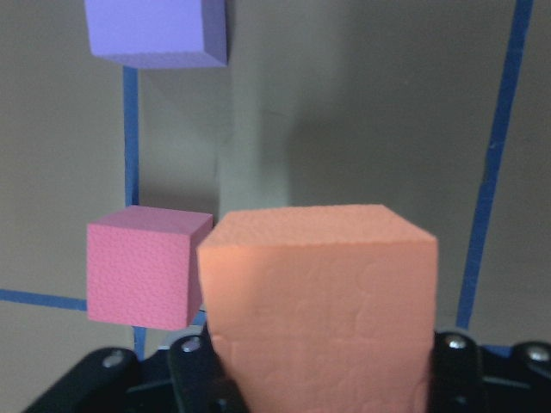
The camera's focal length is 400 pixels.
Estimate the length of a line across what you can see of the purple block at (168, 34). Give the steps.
Actual size: about 7.5 cm
Endpoints: (89, 34), (225, 34)
Apparent size = 225 - 89 = 136 px
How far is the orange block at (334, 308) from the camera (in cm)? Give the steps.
Actual size: about 6.0 cm
Endpoints: (207, 308), (435, 308)
Apparent size = 435 - 207 = 228 px
Distance = focal length * actual size / apparent size = 400 * 6.0 / 228 = 10.5 cm
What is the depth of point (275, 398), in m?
0.112
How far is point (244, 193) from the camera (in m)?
0.277
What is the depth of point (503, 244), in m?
0.272
